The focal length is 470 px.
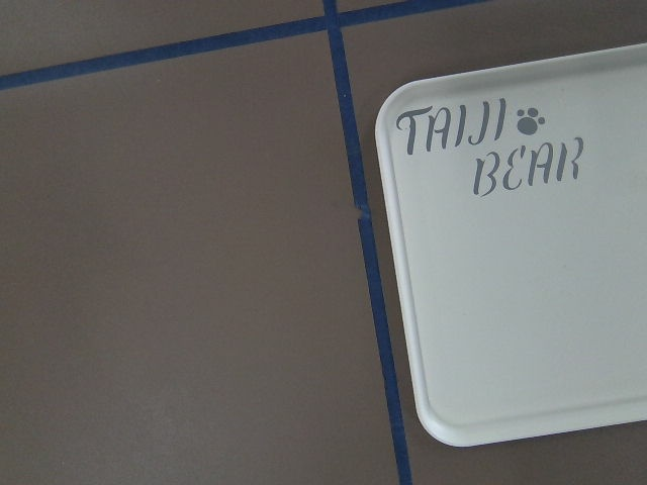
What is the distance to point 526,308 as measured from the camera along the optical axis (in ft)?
1.140

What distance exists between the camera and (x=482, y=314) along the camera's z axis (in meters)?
0.349

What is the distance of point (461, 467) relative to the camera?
361 mm

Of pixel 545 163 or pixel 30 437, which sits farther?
pixel 30 437

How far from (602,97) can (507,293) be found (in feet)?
0.504

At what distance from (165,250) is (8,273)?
12.3 centimetres

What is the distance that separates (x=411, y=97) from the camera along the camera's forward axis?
33.2 centimetres

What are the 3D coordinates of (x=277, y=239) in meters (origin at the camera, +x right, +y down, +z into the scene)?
(-0.035, -0.004, 0.349)

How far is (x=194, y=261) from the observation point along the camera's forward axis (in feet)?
1.156

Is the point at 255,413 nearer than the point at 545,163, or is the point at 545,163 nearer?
the point at 545,163

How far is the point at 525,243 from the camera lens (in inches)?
13.51

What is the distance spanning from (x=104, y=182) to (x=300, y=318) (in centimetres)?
17.7

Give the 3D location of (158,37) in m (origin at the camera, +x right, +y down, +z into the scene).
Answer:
(-0.119, -0.149, 0.337)

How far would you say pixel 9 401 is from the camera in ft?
1.203

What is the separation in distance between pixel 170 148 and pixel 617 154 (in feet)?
1.057

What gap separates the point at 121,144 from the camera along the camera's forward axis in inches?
13.58

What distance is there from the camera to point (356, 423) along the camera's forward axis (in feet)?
1.182

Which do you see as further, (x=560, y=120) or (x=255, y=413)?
(x=255, y=413)

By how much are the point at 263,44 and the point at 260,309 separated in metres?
0.193

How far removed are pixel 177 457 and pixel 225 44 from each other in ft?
1.029

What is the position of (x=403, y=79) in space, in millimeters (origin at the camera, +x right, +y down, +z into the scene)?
(57, -118, 335)
